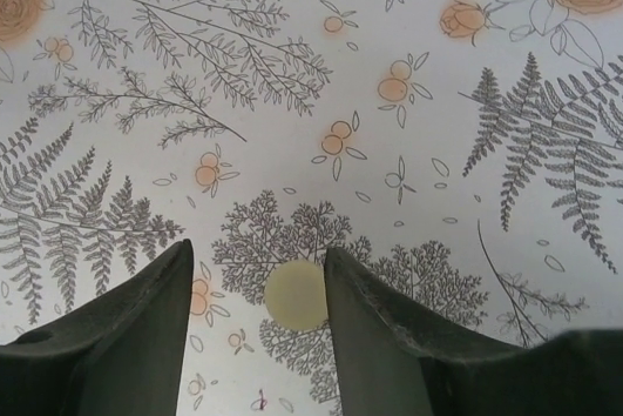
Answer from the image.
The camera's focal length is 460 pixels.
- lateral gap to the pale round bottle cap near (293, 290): right by 0.015 m
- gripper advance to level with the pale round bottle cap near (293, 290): 0.019 m
